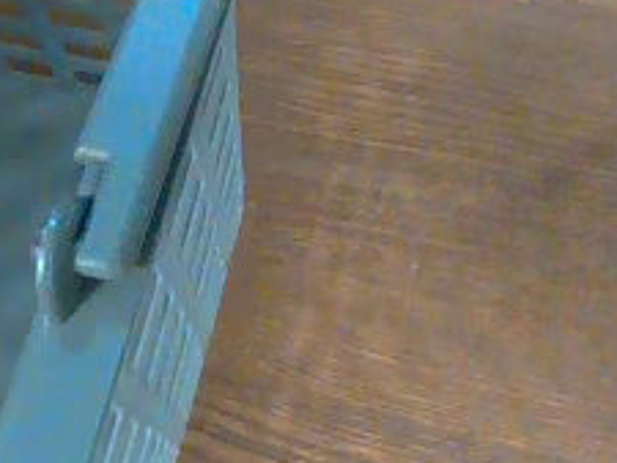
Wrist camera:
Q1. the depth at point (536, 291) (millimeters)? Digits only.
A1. 423

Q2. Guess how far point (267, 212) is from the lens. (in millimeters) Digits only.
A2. 445

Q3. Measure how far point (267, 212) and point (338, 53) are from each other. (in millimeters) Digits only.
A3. 97

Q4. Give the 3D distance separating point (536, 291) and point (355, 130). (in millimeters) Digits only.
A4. 120

